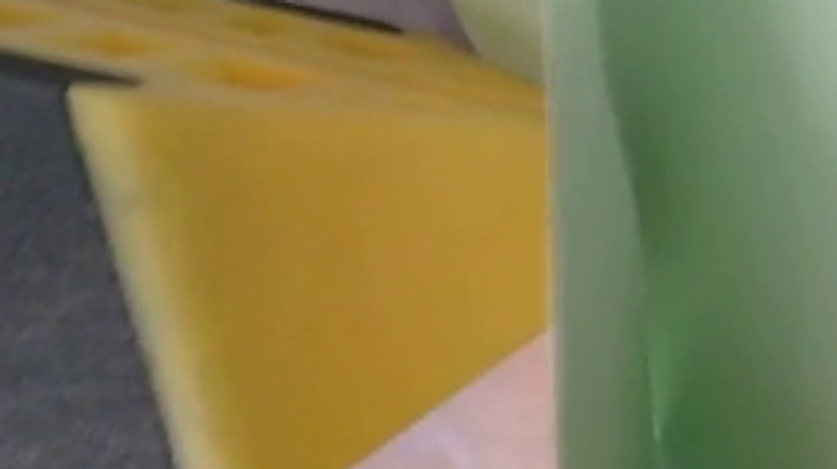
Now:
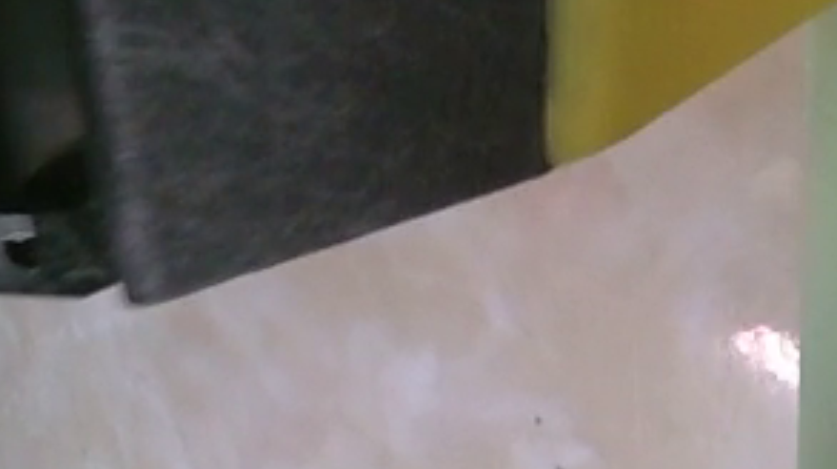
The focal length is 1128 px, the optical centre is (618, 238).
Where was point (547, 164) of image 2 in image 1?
moved
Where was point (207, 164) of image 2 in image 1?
moved
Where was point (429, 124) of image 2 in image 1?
moved
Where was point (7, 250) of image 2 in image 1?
moved
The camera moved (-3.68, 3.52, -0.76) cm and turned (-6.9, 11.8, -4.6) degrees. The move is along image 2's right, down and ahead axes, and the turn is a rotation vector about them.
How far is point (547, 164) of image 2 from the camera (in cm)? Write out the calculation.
In image 1: it moved, so can't triangulate
Estimated depth ≈ 7.8 cm
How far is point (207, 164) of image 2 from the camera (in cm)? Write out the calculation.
In image 1: it moved, so can't triangulate
Estimated depth ≈ 6.8 cm
